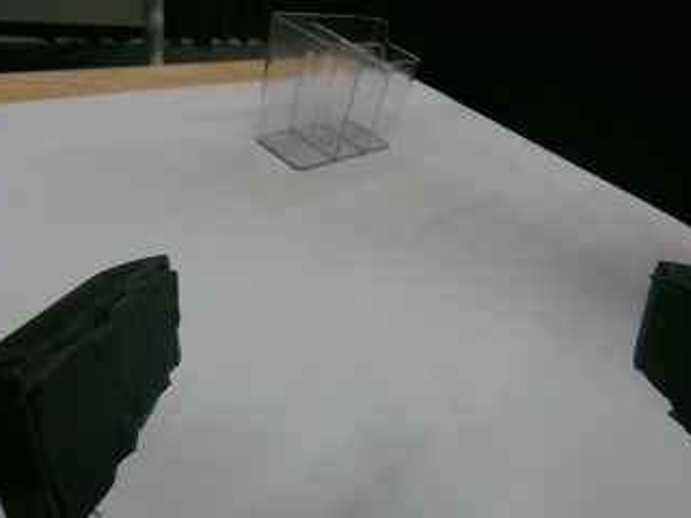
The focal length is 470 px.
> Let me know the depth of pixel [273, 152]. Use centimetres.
39.3 cm
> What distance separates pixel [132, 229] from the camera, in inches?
11.0 in
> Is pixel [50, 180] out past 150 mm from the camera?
yep
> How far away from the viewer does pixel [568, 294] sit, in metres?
0.343 m
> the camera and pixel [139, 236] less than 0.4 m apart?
yep
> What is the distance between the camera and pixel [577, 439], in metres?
0.241 m
